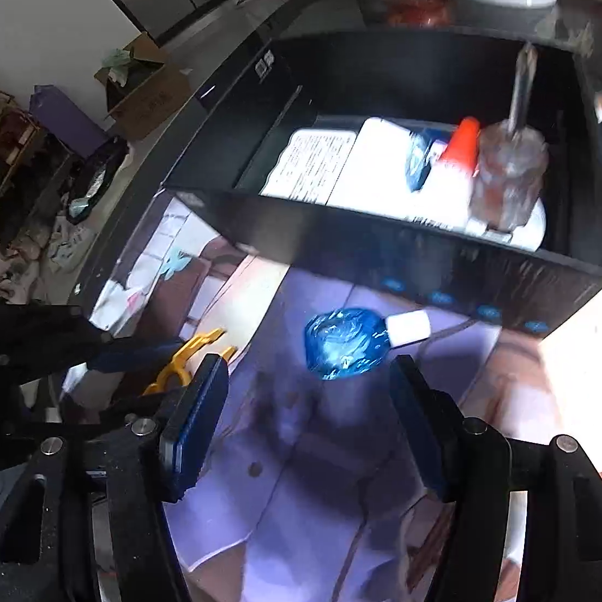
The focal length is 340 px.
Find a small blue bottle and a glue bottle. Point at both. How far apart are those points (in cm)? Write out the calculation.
Small blue bottle: pixel (347, 345), depth ≈ 14.2 cm
Glue bottle: pixel (456, 156), depth ≈ 13.0 cm
Offset in the image plane ≈ 9.6 cm
Depth offset = 14.2 - 13.0 = 1.2 cm
Straight-line distance = √(offset in the image plane² + depth offset²) = √(9.6² + 1.2²) = 9.7 cm
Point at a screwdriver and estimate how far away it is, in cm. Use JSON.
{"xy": [511, 162], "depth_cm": 9.2}
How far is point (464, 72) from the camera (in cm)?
13.3
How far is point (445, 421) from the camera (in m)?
0.076
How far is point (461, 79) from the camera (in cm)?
13.9
